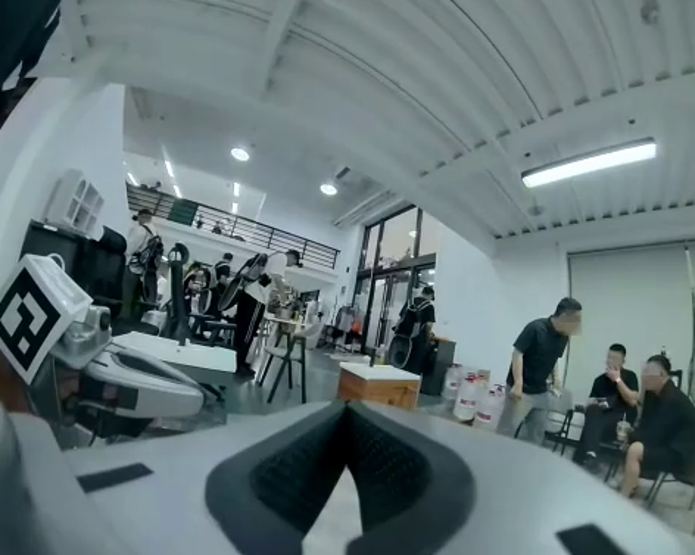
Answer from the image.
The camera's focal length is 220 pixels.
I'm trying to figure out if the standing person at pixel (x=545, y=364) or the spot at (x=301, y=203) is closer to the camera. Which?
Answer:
standing person at pixel (x=545, y=364)
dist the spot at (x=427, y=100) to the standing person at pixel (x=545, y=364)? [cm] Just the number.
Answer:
236
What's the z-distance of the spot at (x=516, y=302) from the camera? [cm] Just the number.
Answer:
279
